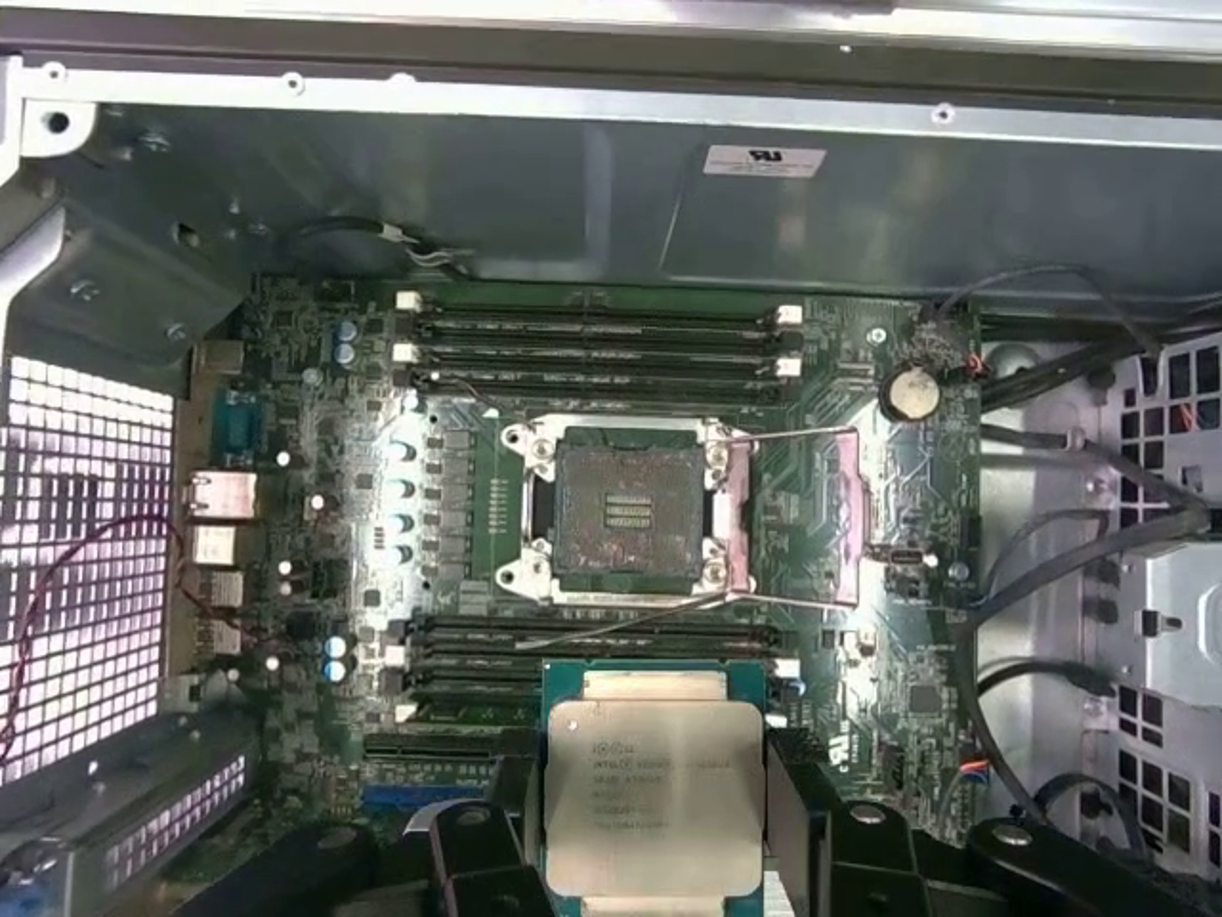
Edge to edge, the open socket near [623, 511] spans 9 centimeters.
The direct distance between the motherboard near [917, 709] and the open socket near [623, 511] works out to 14 centimeters.
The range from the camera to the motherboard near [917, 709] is 30 centimeters.
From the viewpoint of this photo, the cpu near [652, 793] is 14 centimeters away.
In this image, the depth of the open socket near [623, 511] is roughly 30 centimeters.
